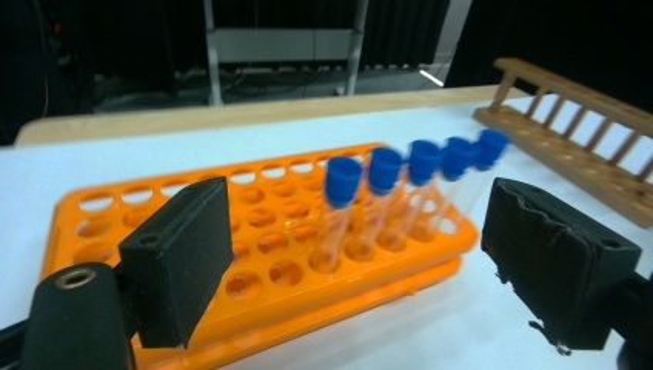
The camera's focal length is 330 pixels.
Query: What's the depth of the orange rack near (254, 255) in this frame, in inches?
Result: approximately 7.2 in
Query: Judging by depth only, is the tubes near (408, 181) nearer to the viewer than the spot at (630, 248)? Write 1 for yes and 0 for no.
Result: 0
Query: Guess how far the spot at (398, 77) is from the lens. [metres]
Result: approximately 2.438 m
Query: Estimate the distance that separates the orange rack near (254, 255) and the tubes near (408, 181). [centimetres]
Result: approximately 9.1 cm
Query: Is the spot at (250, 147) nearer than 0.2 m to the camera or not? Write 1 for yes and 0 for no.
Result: 0
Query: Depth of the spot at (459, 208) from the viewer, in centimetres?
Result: approximately 20.9 cm
